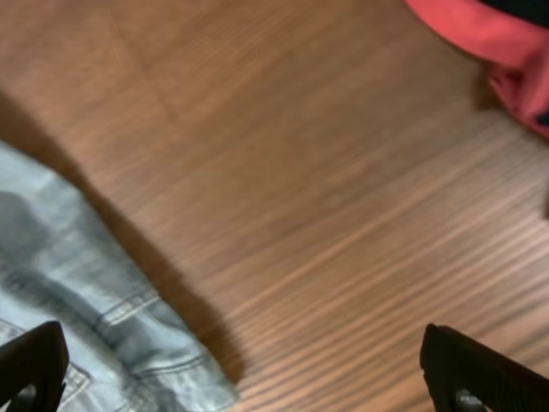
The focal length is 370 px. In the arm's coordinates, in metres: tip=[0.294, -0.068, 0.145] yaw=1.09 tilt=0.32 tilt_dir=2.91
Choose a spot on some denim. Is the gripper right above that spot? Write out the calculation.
Denim: pixel (9, 261)
Where the gripper would land: (271, 228)
Error right in the picture: about -0.173 m
Error up in the picture: about -0.021 m
Picture right, in the arm's axes = (cos(yaw), sin(yaw)) = (cos(1.09), sin(1.09)) = (0.462, 0.887)
Picture up, in the arm's axes = (-sin(yaw), cos(yaw)) = (-0.887, 0.462)
Move = error right * picture right + error up * picture up = -0.173 * (0.462, 0.887) + (-0.021) * (-0.887, 0.462) = (-0.061, -0.163) m
Goal = tip + move = (0.294, -0.068) + (-0.061, -0.163) = (0.233, -0.231) m
Length of the move = sqrt((-0.061)^2 + (-0.163)^2) = 0.174 m
Lined up (within 0.02 m)? 0.174 >= 0.02, so no
